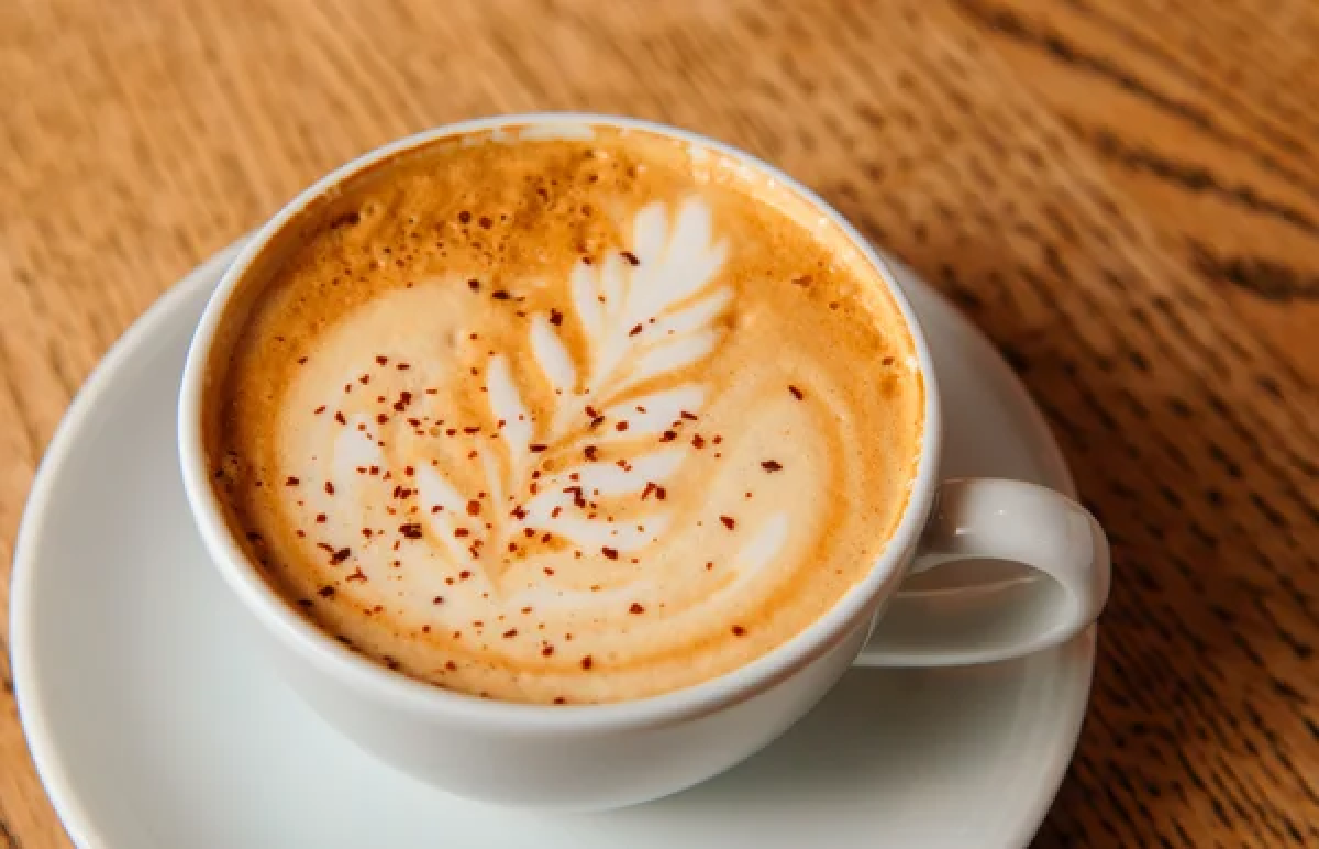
What's the grasp width for the cup rim?
4 inches
I need the width of the white ceramic cup @ x=680, y=715.
4 inches
Width across the cup handle, please.
1 inch
